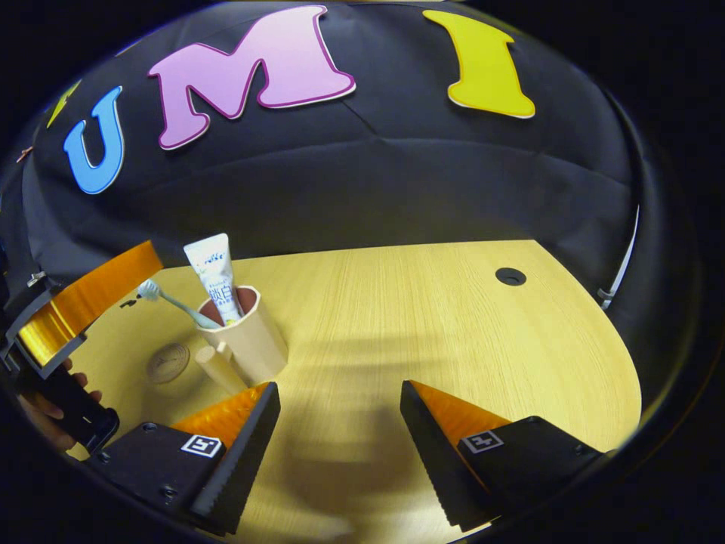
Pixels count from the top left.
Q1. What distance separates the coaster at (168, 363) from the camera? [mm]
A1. 246 millimeters

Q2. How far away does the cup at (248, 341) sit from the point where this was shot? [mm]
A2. 192 millimeters

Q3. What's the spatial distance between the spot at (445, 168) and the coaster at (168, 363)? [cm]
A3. 55.0 centimeters

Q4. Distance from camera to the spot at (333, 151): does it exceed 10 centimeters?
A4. yes

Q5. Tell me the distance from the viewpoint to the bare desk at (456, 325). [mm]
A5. 266 millimeters

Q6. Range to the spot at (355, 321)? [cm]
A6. 29.8 centimeters

